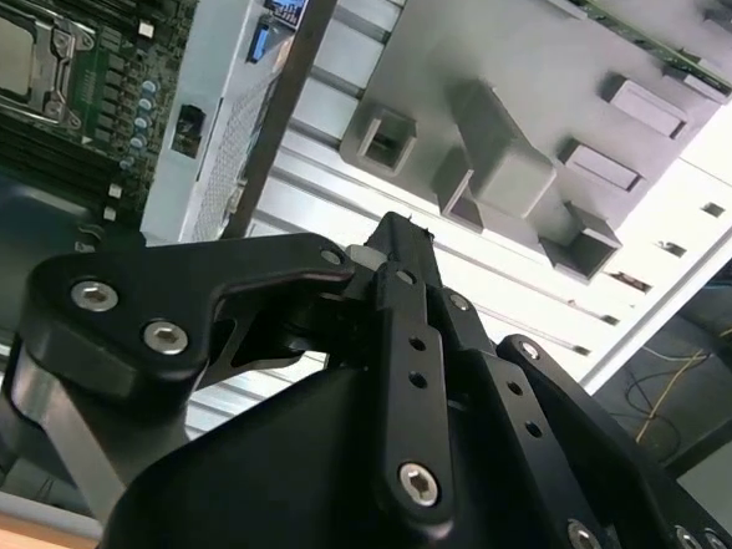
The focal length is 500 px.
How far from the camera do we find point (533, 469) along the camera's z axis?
0.076 m

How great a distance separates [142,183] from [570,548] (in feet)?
1.196

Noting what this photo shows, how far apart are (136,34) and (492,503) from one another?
331mm

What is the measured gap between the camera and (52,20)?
0.980 feet

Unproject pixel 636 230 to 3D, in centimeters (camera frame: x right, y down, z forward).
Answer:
(21.2, -3.4, 38.3)

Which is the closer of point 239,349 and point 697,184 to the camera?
point 239,349

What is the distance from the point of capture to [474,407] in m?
0.097

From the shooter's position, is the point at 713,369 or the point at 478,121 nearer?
the point at 478,121

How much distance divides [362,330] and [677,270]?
38.5 cm

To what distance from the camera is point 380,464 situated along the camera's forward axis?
6.6 centimetres

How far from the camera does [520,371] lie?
10.5 cm

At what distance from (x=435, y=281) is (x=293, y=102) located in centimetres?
23.0

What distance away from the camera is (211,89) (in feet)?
0.570

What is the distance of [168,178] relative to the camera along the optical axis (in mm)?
193

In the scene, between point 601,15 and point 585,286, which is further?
point 585,286

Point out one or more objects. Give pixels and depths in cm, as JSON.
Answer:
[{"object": "ram", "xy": [624, 25], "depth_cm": 28.6}]

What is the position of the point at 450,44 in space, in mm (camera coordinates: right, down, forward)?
(54, -147, 311)

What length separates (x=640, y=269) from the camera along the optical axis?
402 mm
